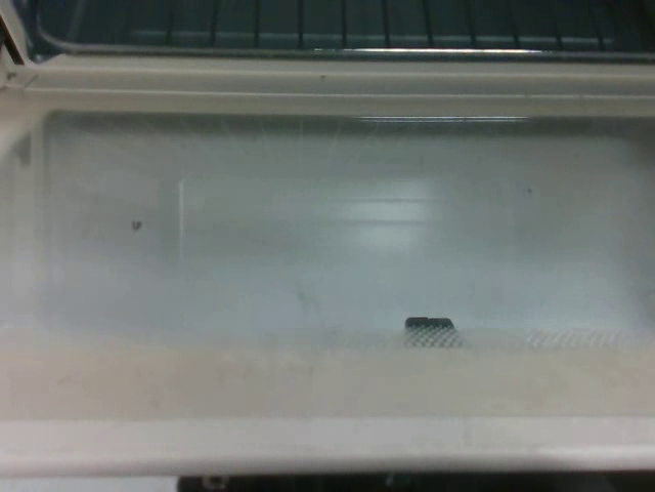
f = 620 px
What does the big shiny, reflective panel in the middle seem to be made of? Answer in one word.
Glass
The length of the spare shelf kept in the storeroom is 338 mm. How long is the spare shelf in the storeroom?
338 mm
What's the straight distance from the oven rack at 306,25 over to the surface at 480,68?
12.0 centimeters
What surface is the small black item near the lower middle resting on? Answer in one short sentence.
It is on a pale, shiny panel with a light-coloured border.
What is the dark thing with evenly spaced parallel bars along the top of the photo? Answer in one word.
Rack
